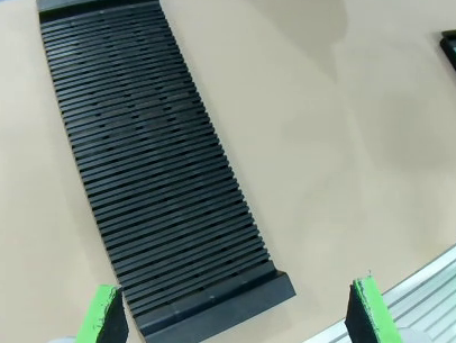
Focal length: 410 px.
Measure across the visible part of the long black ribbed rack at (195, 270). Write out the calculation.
True size ≈ 17.5 cm
Edges: (84, 184), (213, 127)
Apparent size = √((213 − 84)² + (184 − 127)²) = 141 px
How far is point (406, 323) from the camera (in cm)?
72.0
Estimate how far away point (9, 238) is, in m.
0.408
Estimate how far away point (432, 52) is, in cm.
77.6
